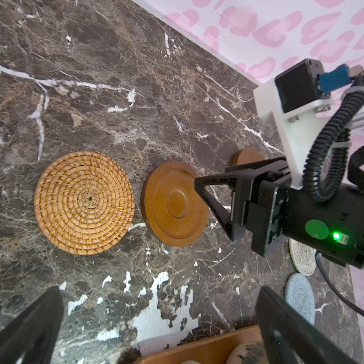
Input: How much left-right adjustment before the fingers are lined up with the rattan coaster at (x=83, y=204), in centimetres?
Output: Left 7.7 cm
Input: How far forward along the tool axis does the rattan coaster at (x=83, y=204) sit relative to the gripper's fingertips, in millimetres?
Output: About 127 mm
